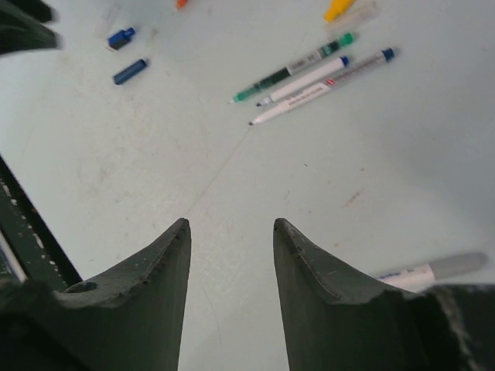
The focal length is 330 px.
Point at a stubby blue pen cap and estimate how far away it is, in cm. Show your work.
Pixel: (137, 67)
Edges: (114, 82), (145, 61)
Size in the image = sqrt((145 - 114)^2 + (82 - 61)^2) = 37 px
Actual size ≈ 4.4 cm
Distance from the camera = focal length * actual size / size in the image = 330 * 4.4 / 37 = 39.2 cm
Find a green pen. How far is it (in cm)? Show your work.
Pixel: (329, 49)
Edges: (230, 102), (353, 37)
Size in the image = sqrt((353 - 230)^2 + (102 - 37)^2) = 139 px
Actual size ≈ 12.2 cm
Distance from the camera = focal length * actual size / size in the image = 330 * 12.2 / 139 = 29.0 cm
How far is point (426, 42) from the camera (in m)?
0.262
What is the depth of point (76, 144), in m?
0.409
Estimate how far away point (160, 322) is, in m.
0.091
